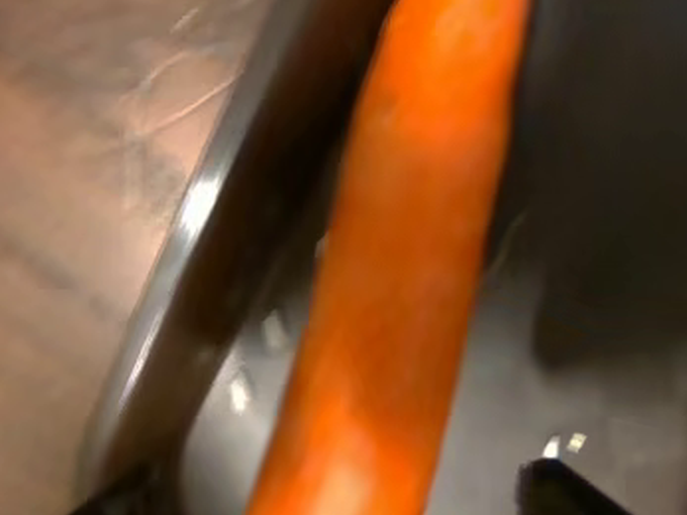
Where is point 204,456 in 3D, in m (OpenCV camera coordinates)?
(-0.027, 0.038, 0.123)

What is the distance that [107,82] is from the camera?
0.349 ft

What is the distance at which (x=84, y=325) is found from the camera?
12.0cm

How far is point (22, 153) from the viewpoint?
0.367 feet

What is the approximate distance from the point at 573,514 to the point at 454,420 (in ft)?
0.13

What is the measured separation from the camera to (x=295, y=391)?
90 millimetres

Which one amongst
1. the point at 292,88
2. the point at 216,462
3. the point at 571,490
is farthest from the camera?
the point at 216,462

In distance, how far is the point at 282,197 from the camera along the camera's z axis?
10.7 centimetres

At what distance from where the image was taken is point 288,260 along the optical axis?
11.0 centimetres

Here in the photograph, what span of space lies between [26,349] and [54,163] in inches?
1.48

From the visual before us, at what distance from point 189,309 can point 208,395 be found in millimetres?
17

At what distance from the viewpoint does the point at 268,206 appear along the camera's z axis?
0.11m

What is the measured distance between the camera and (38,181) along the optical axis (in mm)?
113

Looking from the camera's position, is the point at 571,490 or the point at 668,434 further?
the point at 668,434

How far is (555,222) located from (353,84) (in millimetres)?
39

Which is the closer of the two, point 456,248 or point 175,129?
point 456,248

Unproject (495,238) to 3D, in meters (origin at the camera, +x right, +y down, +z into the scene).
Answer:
(0.025, -0.003, 0.104)

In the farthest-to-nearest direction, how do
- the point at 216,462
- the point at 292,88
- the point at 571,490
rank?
1. the point at 216,462
2. the point at 292,88
3. the point at 571,490

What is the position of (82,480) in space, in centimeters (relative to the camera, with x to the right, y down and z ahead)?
(-5.3, 4.5, 12.8)

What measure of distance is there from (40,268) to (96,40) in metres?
0.04

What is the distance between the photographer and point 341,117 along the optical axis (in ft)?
0.34
